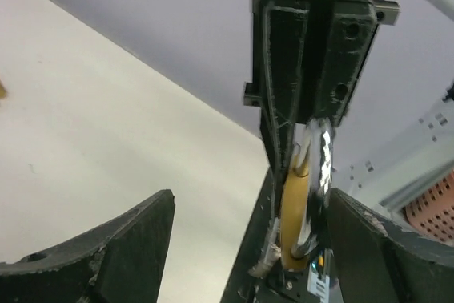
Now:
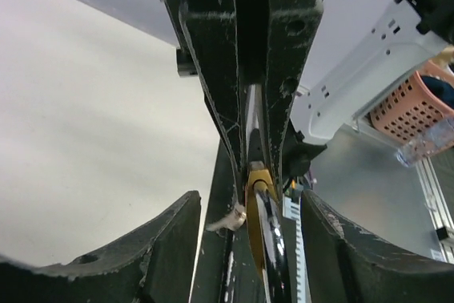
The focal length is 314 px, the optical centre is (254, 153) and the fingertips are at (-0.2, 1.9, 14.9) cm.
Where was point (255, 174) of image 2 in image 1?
[295, 181]
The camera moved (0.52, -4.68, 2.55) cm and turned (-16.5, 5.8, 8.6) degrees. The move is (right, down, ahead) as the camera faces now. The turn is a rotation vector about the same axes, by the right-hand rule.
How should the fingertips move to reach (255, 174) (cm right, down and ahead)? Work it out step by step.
Match in image 1: (295, 181)
Lens distortion: small
Corrected for the turn = (295, 181) rotated by (16.5, -5.8, -8.6) degrees = (260, 86)
Disparity in y = 86 - 174 = -88 px
Pixels from centre = 86 - 153 = -67 px
Depth = (focal length * move down - pixels from centre * move ahead) / disparity = (314 * (-4.68) - (-67) * 2.55) / (-88) = (-1469.52 - (-170.85)) / (-88) = -1298.67 / (-88) = 14.8 cm
Right of the camera = (x - centre x) * depth / focal length = (255 - 254) * 14.8 / 314 = 0.0 cm
Down from the camera = (y - centre y) * depth / focal length = (174 - 153) * 14.8 / 314 = 1.0 cm
Offset = (right, down, depth) - fingertips = (0.0, 1.0, 14.8) - (-0.2, 1.9, 14.9) = (0.2, -0.9, -0.1) cm
Between the fingers? maybe
